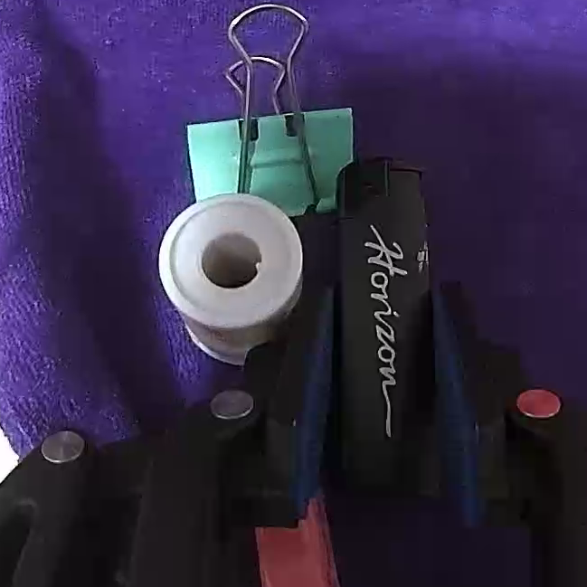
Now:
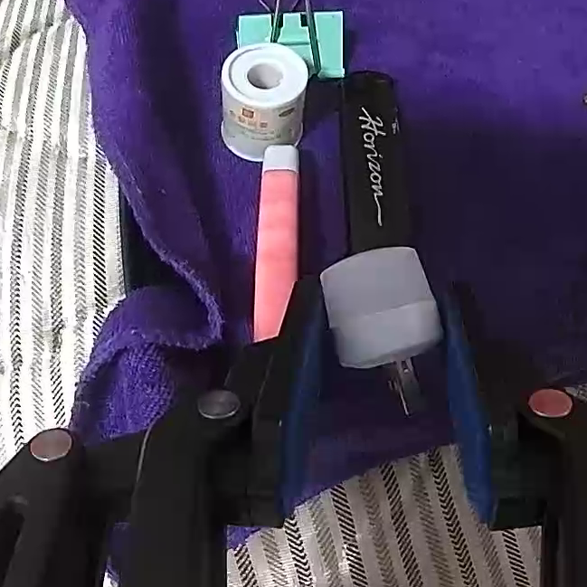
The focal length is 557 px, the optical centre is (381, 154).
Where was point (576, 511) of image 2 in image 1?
on the gripper
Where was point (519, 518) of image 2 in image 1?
on the gripper
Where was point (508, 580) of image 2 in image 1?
out of view
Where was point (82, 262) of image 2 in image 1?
hidden
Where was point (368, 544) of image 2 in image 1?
out of view
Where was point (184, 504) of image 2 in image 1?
on the gripper
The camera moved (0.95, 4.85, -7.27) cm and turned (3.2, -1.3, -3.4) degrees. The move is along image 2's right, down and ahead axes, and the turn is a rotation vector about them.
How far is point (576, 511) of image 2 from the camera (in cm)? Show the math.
Match in image 1: it moves with the camera, so can't triangulate
Depth by eye ≈ 5.5 cm
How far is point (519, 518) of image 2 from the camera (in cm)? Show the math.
Match in image 1: it moves with the camera, so can't triangulate
Depth by eye ≈ 6.5 cm
